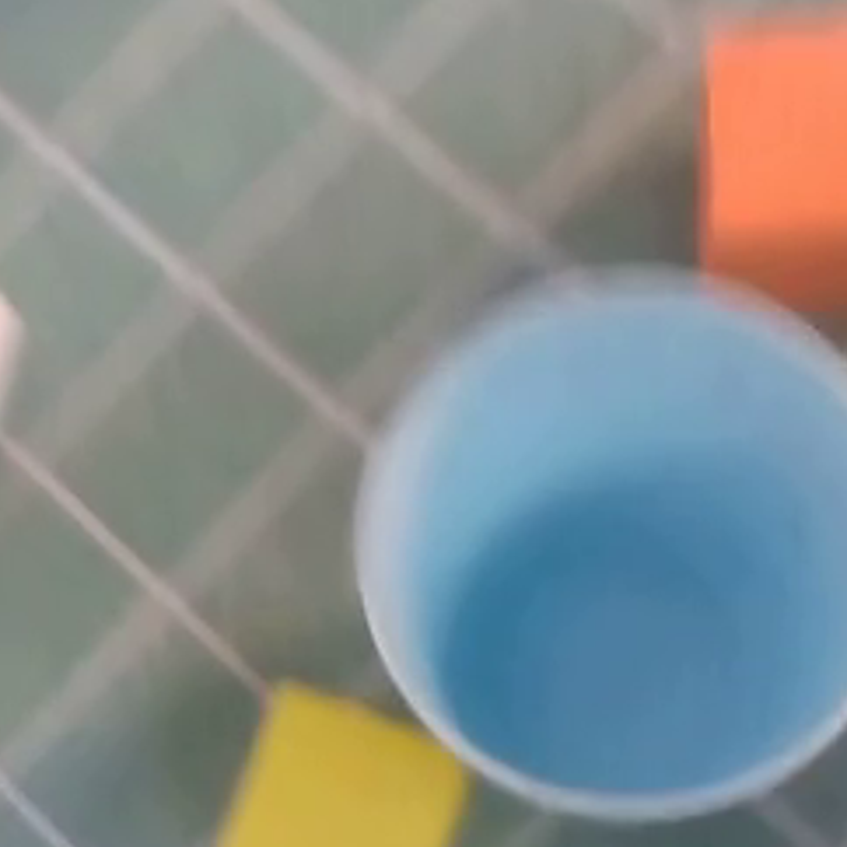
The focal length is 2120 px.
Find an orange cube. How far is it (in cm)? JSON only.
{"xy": [817, 103], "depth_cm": 38.6}
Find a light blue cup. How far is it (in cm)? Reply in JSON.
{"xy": [638, 526], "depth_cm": 40.5}
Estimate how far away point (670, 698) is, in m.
0.402
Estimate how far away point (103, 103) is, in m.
0.455
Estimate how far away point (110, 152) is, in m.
0.453
